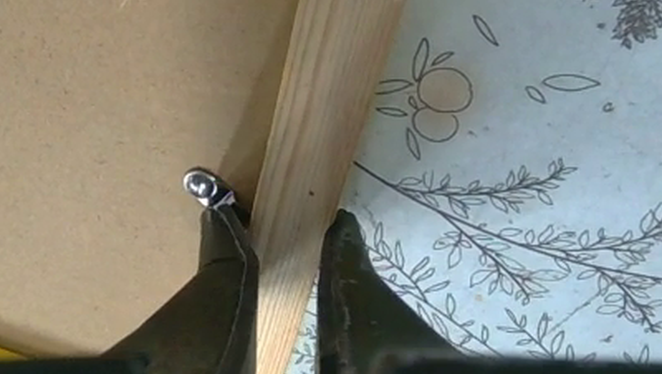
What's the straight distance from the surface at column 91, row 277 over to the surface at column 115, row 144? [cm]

4.2 cm

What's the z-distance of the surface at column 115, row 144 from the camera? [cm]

14.7 cm

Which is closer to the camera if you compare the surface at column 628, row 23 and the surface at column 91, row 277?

The surface at column 628, row 23

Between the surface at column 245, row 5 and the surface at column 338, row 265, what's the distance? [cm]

4.8 cm

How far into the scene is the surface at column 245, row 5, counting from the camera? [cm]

12.3 cm

